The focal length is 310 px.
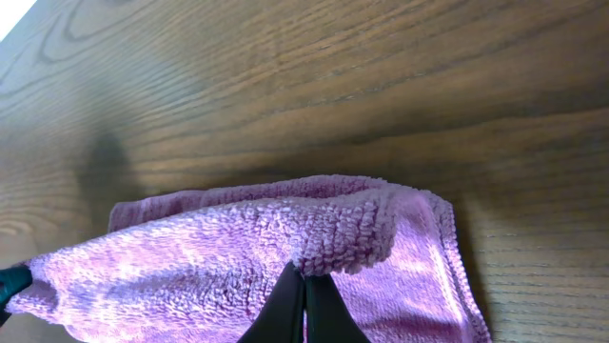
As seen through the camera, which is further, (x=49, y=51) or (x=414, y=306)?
(x=49, y=51)

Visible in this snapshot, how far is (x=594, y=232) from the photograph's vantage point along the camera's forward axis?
115 mm

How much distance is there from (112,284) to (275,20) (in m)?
0.213

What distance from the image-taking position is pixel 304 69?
191mm

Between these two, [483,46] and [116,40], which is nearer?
[483,46]

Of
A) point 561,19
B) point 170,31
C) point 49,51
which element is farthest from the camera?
point 49,51

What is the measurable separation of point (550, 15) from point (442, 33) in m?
0.041

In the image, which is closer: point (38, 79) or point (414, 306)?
point (414, 306)

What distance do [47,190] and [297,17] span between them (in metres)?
0.398

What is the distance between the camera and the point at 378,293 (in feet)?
0.498

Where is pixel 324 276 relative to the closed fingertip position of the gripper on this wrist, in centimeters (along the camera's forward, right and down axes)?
(-1.4, 0.6, -0.7)

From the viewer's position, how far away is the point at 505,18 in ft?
0.444

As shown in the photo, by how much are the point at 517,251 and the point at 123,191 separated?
0.310 m

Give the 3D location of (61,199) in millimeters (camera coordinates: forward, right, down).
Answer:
(368, -289, 35)

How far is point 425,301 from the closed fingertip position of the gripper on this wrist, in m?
0.077

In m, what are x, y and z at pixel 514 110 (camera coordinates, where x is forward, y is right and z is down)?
(0.131, 0.091, -0.026)

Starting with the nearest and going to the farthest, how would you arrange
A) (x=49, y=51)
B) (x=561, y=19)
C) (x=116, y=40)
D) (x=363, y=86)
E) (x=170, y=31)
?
(x=561, y=19) → (x=363, y=86) → (x=170, y=31) → (x=116, y=40) → (x=49, y=51)

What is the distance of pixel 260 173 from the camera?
0.204 meters

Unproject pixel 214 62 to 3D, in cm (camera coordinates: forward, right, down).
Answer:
(23.7, -6.7, -8.3)

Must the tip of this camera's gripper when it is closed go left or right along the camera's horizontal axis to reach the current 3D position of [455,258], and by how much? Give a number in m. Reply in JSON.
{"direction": "right", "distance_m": 0.067}

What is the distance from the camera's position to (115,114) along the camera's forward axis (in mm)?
312

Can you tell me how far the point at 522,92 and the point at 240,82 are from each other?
0.549 feet

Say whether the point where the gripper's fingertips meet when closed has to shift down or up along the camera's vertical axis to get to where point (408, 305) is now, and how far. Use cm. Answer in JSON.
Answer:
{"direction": "down", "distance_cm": 2.9}

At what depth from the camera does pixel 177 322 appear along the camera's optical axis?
7.30 inches

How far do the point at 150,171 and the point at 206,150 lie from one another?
0.240 feet

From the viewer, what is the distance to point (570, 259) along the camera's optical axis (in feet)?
0.387

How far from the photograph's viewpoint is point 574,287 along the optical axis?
0.383 feet
